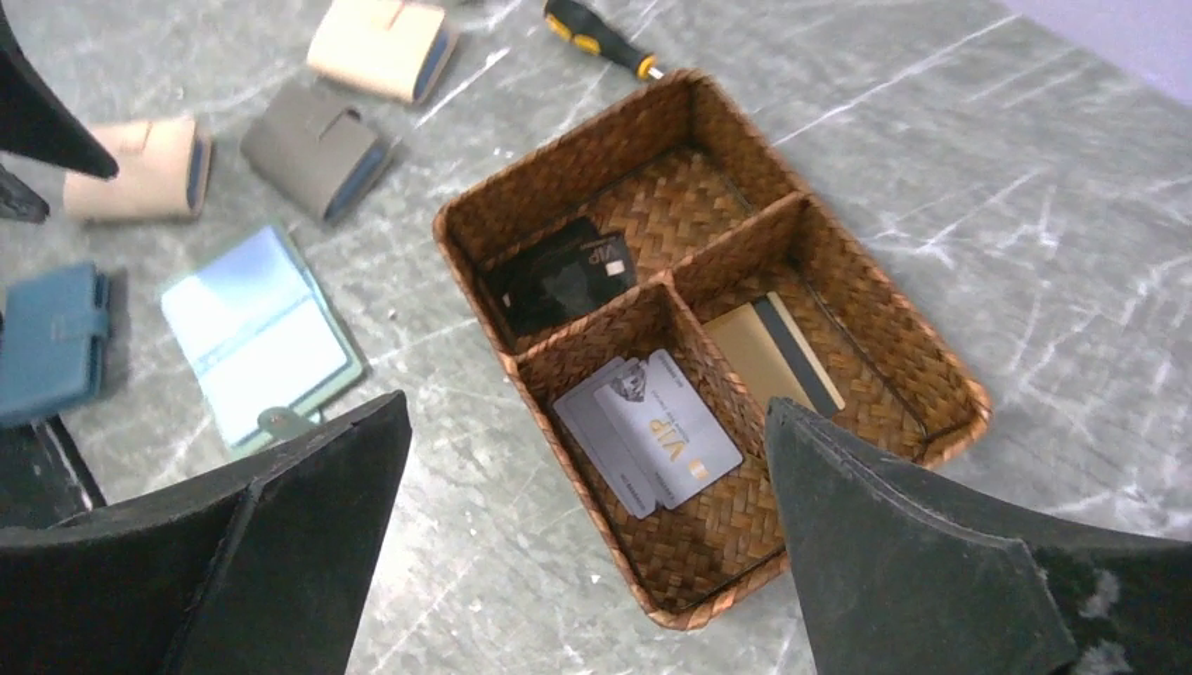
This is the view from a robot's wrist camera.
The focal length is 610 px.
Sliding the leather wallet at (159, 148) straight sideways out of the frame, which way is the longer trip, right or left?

right

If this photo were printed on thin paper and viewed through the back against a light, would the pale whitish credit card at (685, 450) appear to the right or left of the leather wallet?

left

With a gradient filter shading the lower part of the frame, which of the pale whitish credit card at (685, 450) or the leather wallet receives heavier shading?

the pale whitish credit card

